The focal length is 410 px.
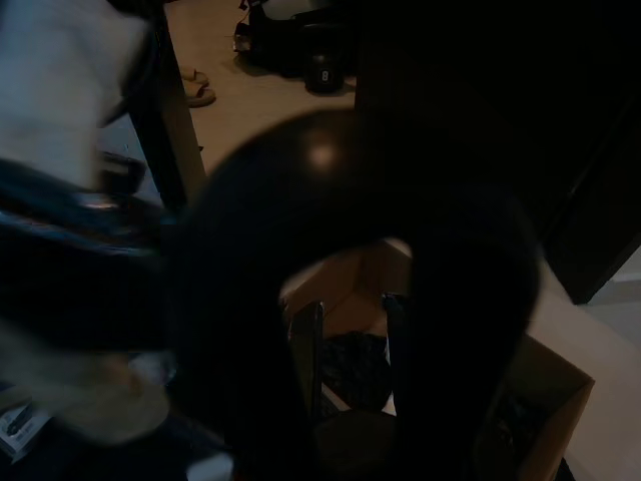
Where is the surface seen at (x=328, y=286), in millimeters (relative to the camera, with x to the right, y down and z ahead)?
(17, 79, 714)

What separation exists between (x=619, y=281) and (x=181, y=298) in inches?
37.71

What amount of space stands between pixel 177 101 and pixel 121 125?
100 millimetres

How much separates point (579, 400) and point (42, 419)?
78.6 cm

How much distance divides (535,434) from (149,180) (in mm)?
648

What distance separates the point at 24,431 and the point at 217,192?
0.768 metres

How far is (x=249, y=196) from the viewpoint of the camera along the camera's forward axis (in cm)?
5.8

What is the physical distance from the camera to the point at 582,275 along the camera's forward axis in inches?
32.15

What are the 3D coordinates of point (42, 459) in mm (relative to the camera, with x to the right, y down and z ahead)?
(-406, 320, 602)

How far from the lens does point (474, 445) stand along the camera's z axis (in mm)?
76

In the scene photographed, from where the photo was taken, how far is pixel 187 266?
0.062m

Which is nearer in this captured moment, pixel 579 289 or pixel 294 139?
pixel 294 139

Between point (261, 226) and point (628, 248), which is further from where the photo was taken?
point (628, 248)

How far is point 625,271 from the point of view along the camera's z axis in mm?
781

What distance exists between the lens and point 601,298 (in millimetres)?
828

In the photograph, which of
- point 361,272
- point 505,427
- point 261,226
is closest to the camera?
point 261,226

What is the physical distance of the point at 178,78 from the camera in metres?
0.518

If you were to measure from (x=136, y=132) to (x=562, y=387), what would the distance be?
0.657 metres

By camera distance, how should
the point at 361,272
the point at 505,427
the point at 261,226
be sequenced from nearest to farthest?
the point at 261,226 → the point at 505,427 → the point at 361,272

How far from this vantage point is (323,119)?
63mm

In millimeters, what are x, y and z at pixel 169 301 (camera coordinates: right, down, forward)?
(-25, 10, 67)

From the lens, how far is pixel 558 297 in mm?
847

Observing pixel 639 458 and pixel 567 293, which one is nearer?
pixel 639 458
